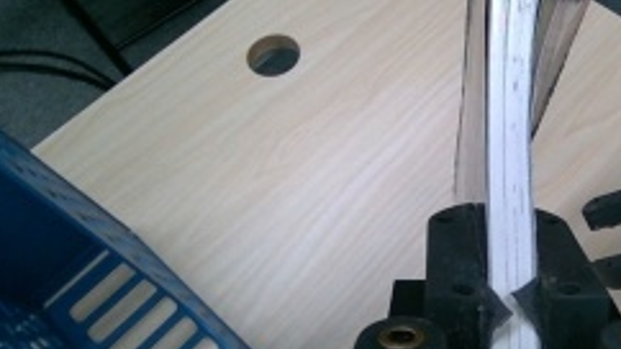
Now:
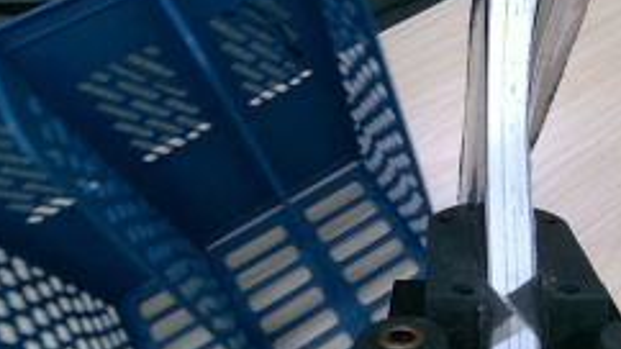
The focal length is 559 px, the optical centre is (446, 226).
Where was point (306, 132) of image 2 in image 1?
[25, 220]
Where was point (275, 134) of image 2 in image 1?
out of view
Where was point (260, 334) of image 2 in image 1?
out of view
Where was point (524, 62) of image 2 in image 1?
moved
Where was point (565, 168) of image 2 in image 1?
[375, 181]
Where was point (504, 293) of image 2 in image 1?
moved
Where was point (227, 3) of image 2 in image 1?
out of view
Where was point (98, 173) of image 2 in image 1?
out of view
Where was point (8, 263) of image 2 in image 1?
out of view
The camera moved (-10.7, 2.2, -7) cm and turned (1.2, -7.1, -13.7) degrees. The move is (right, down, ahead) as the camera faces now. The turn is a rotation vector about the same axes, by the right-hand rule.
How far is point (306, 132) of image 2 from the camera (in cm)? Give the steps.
Match in image 1: (25, 220)
Lens distortion: small
With the camera's turn undone = (25, 220) rotated by (-1.2, 7.1, 13.7) degrees = (135, 148)
Shift in x = 135 - 306 = -171 px
Pixels from centre = 135 - 446 = -311 px
Depth = (focal length × move right - pixels from centre × move ahead) / shift = (559 × (-10.7) - (-311) × (-7)) / (-171) = (-5981.3 - 2177) / (-171) = -8158.3 / (-171) = 47.7 cm
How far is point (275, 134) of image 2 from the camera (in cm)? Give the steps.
Match in image 1: out of view, so can't triangulate
Depth by eye ≈ 44.9 cm
